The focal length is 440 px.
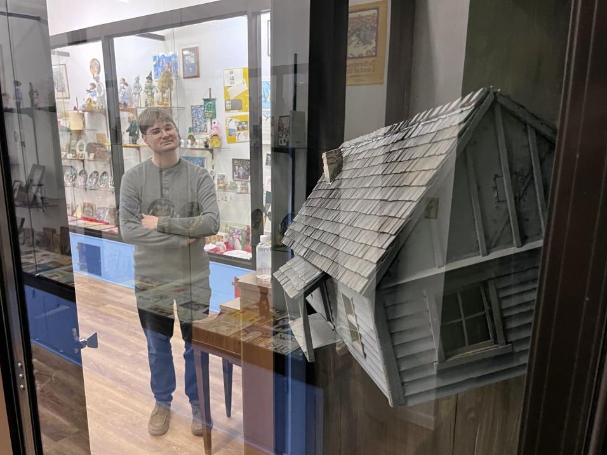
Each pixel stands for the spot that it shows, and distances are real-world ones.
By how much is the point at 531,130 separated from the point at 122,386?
1.37 m

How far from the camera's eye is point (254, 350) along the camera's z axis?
105 cm

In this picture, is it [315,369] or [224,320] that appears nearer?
[315,369]

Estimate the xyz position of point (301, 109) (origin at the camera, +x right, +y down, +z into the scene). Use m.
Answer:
(0.00, -0.20, 0.75)

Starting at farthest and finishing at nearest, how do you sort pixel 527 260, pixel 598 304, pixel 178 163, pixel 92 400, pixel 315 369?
pixel 92 400
pixel 178 163
pixel 315 369
pixel 527 260
pixel 598 304

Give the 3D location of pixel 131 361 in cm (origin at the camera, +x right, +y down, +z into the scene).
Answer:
(-53, 41, 134)

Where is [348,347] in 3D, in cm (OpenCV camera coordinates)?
(7, 18, 65)

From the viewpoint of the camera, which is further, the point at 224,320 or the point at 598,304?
the point at 224,320

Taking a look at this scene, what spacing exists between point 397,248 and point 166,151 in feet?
2.50

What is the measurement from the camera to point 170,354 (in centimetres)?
128

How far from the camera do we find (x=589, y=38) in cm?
32

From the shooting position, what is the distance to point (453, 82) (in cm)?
45

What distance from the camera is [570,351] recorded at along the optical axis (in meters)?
0.35

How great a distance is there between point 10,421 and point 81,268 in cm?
39

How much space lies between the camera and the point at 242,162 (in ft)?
3.02

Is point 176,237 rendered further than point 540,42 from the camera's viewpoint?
Yes

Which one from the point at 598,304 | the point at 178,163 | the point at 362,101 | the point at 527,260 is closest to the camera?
the point at 598,304

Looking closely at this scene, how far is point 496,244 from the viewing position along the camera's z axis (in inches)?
17.3

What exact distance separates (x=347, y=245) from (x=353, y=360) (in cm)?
21

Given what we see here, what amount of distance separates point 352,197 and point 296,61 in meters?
0.30

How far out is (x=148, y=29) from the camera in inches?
41.1

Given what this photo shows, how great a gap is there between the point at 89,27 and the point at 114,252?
590 mm

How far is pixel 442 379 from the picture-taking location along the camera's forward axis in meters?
0.51
